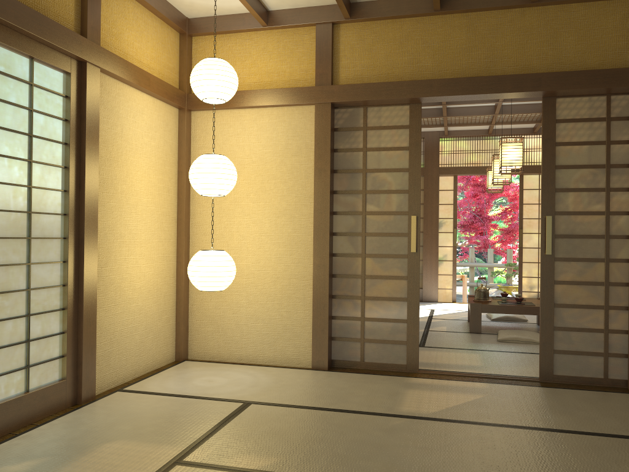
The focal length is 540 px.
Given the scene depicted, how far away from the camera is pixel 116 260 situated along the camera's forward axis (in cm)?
397

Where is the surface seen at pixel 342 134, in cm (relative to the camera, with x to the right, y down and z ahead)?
(24, -87, 469)

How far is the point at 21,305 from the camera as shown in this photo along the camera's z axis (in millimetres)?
3127

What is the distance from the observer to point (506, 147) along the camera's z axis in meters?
5.65

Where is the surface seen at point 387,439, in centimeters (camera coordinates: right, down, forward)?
(40, 111, 297)

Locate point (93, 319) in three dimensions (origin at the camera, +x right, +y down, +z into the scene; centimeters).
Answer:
(-148, 56, 364)

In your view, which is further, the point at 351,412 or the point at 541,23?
the point at 541,23

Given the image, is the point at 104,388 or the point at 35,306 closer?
the point at 35,306

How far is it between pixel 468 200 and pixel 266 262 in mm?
8662

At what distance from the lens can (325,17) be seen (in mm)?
4532

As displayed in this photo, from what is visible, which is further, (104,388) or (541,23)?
(541,23)

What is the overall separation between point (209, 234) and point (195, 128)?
964 millimetres

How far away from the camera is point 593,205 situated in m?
4.20

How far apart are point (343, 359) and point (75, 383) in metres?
2.14

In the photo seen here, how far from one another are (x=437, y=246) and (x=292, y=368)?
18.2 feet

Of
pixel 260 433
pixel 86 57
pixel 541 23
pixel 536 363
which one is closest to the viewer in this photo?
pixel 260 433

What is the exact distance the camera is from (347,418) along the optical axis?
10.8 feet

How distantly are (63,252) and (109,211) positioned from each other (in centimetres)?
52

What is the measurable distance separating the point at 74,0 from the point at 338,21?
2033 millimetres

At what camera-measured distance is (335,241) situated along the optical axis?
4.70 meters

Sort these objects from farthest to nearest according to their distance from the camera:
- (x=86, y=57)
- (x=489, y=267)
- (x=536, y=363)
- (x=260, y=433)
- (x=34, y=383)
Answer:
1. (x=489, y=267)
2. (x=536, y=363)
3. (x=86, y=57)
4. (x=34, y=383)
5. (x=260, y=433)

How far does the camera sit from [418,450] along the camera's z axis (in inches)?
111

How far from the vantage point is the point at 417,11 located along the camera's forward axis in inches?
171
